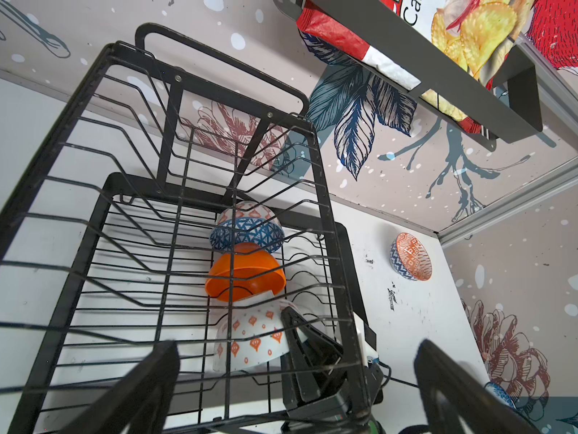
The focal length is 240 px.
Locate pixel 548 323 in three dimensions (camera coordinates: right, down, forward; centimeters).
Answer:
(62.1, 23.7, 57.0)

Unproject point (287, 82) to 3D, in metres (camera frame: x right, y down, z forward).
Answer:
(-0.002, -0.235, 0.452)

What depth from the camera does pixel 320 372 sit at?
0.227 m

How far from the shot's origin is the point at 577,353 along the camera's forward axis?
52.1 centimetres

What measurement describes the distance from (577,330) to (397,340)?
16.07 inches

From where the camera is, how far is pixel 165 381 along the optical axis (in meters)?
0.089

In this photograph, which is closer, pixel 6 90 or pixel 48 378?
pixel 48 378

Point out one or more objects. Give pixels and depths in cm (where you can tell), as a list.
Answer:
- grey-green patterned bowl (254,354): 24.4 cm
- dark-blue bowl (246,234): 35.9 cm
- orange bowl (246,270)

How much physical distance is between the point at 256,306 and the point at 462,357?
59.2cm

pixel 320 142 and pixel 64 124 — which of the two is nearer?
pixel 64 124

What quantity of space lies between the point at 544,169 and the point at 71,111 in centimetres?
91.5

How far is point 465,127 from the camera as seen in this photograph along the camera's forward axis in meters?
0.340

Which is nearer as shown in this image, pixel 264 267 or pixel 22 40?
pixel 264 267

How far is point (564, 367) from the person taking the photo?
1.750 feet

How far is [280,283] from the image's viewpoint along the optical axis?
0.365m

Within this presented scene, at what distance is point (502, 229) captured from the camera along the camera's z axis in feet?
2.289

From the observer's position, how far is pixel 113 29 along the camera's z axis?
380mm

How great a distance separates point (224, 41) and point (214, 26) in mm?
22
